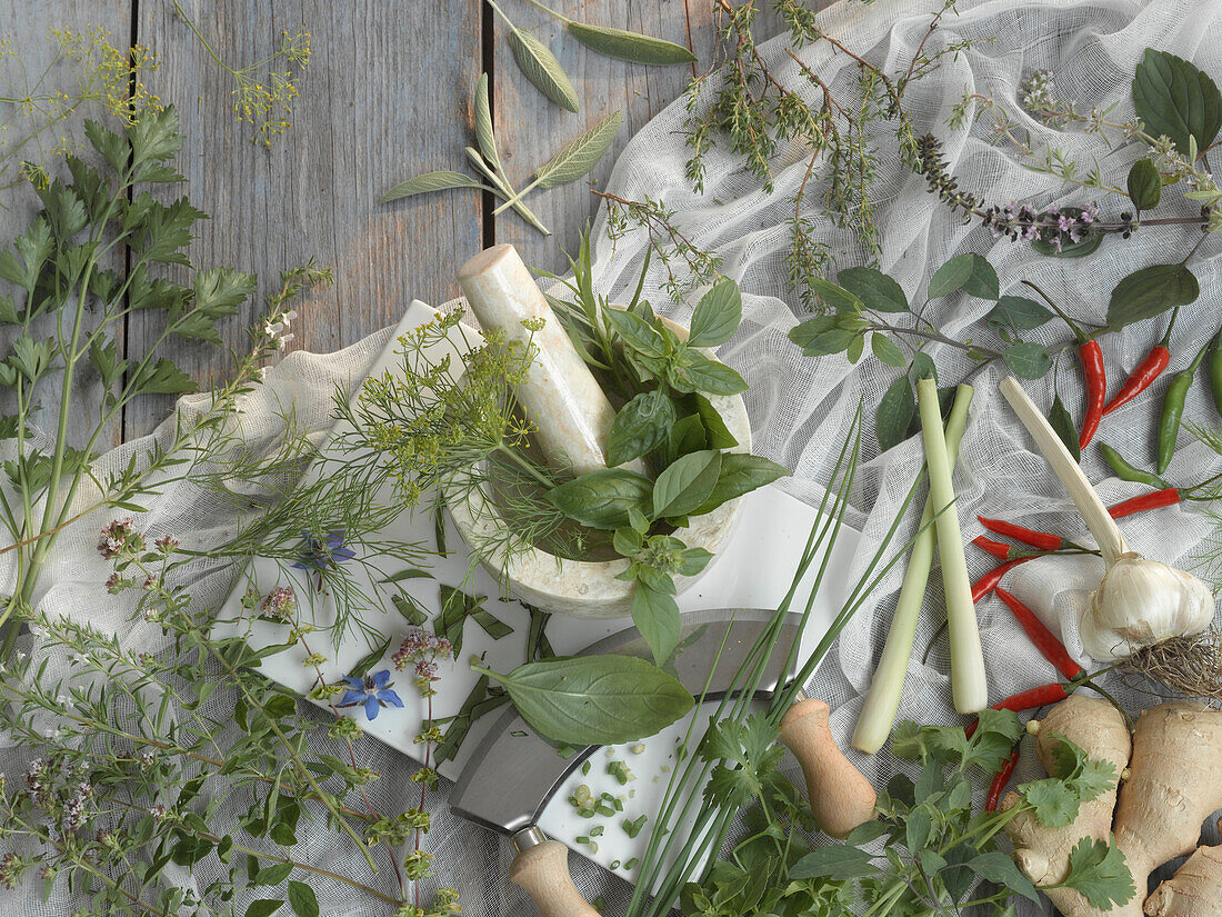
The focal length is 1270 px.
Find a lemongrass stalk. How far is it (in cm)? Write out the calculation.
Location: (908, 609)
Edge pixels: (868, 753), (967, 386)
Apparent size = sqrt((967 - 868)**2 + (753 - 386)**2) = 380 px
True size ~ 16.8 cm
Depth = focal length * true size / apparent size = 1270 * 16.8 / 380 = 56.1 cm
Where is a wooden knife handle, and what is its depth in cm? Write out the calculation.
Location: (827, 769)
Edge pixels: (795, 704), (854, 827)
Apparent size = sqrt((854 - 795)**2 + (827 - 704)**2) = 136 px
True size ~ 5.8 cm
Depth = focal length * true size / apparent size = 1270 * 5.8 / 136 = 54.2 cm
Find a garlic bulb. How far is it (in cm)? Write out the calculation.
Location: (1129, 574)
Edge pixels: (1010, 378), (1163, 639)
Apparent size = sqrt((1163 - 1010)**2 + (639 - 378)**2) = 303 px
True size ~ 13.0 cm
Depth = focal length * true size / apparent size = 1270 * 13.0 / 303 = 54.5 cm
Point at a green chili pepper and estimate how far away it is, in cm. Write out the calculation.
Location: (1175, 410)
Edge pixels: (1159, 472), (1209, 341)
Apparent size = sqrt((1209 - 1159)**2 + (472 - 341)**2) = 140 px
True size ~ 6.4 cm
Depth = focal length * true size / apparent size = 1270 * 6.4 / 140 = 58.1 cm
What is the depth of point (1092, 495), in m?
0.57
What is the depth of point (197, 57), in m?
0.60
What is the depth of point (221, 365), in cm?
59.6
